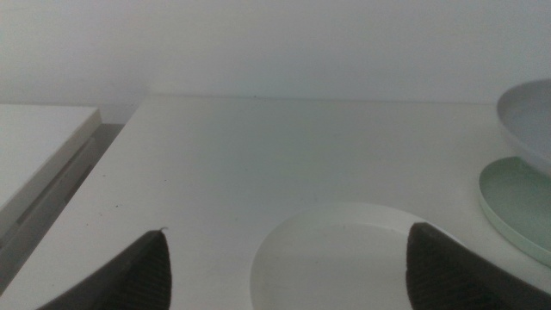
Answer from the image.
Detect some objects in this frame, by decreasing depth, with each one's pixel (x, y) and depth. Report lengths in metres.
green plate: [516, 197]; 0.408 m
light gray bowl: [524, 109]; 0.407 m
white round plate: [348, 256]; 0.335 m

